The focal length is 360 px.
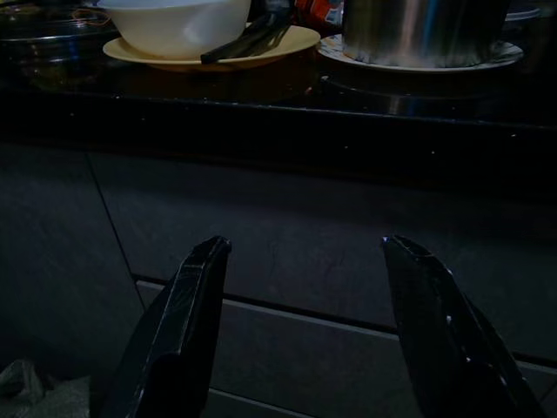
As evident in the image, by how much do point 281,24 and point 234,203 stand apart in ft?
0.757

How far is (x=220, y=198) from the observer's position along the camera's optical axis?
337mm

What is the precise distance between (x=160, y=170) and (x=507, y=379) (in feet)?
1.065

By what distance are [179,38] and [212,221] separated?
0.173 m

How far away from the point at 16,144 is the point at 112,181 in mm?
114

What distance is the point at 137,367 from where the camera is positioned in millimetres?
63

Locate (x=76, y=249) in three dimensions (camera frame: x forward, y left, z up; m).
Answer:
(0.457, 0.265, -0.059)

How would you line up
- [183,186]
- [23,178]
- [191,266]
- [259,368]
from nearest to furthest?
[191,266]
[183,186]
[23,178]
[259,368]

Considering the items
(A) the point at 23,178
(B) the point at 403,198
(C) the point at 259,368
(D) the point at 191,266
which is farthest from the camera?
(C) the point at 259,368

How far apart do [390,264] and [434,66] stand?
10.30 inches

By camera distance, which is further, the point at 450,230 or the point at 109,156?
the point at 109,156

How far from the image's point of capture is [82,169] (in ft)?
1.216

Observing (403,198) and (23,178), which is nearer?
(403,198)

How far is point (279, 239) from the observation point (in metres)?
0.344

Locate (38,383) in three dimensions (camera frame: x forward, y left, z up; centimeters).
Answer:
(61.2, 41.9, -31.2)

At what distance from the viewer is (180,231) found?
0.380 metres

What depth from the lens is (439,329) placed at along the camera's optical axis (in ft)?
0.245

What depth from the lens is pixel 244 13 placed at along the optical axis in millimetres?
356

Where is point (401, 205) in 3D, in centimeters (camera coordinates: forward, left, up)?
(28.6, -9.7, -0.1)

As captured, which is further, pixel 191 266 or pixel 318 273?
pixel 318 273

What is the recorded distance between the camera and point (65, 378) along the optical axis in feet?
2.324

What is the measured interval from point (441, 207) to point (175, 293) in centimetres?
25.0

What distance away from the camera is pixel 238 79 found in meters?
0.307
